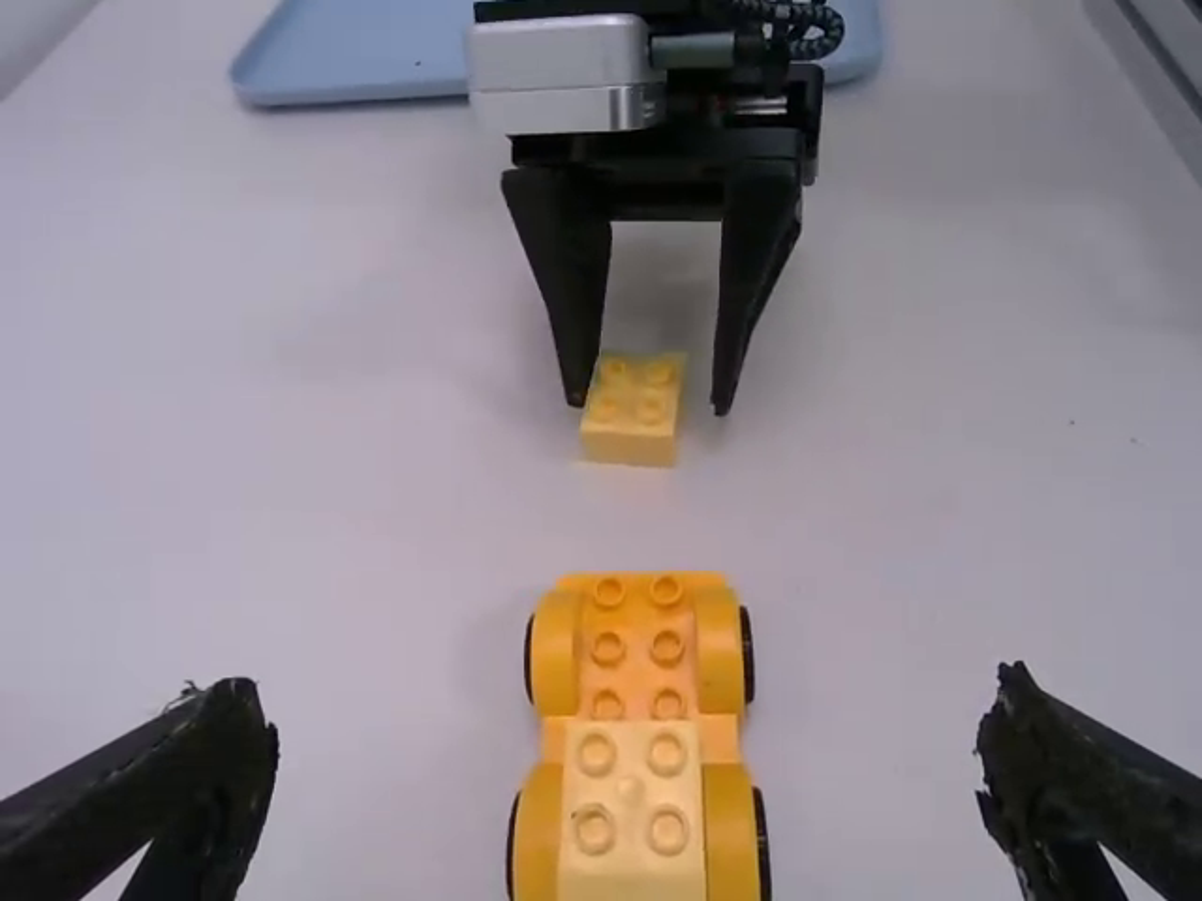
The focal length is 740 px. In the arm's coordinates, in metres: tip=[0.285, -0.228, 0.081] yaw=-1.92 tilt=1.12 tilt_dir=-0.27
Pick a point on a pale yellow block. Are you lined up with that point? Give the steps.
Pale yellow block: pixel (639, 849)
Where the gripper would land if lowered straight down: (681, 841)
Error right in the picture: about -0.009 m
Error up in the picture: about -0.001 m
Picture right, in the arm's axes = (cos(yaw), sin(yaw)) = (cos(-1.92), sin(-1.92)) = (-0.342, -0.940)
Picture up, in the arm's axes = (-sin(yaw), cos(yaw)) = (0.940, -0.342)
Move = error right * picture right + error up * picture up = -0.009 * (-0.342, -0.940) + (-0.001) * (0.940, -0.342) = (0.002, 0.009) m
Target = tip + move = (0.285, -0.228) + (0.002, 0.009) = (0.287, -0.219) m
Distance to move = sqrt(0.002^2 + 0.009^2) = 0.009 m
Lined up (within 0.02 m)? 0.009 < 0.02, so yes
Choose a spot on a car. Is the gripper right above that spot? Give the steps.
Car: pixel (635, 751)
Where the gripper would land if lowered straight down: (681, 841)
Error right in the picture: about -0.009 m
Error up in the picture: about 0.019 m
Picture right, in the arm's axes = (cos(yaw), sin(yaw)) = (cos(-1.92), sin(-1.92)) = (-0.342, -0.940)
Picture up, in the arm's axes = (-sin(yaw), cos(yaw)) = (0.940, -0.342)
Move = error right * picture right + error up * picture up = -0.009 * (-0.342, -0.940) + 0.019 * (0.940, -0.342) = (0.021, 0.002) m
Target = tip + move = (0.285, -0.228) + (0.021, 0.002) = (0.306, -0.226) m
Distance to move = sqrt(0.021^2 + 0.002^2) = 0.021 m
Lined up (within 0.02 m)? 0.021 >= 0.02, so no
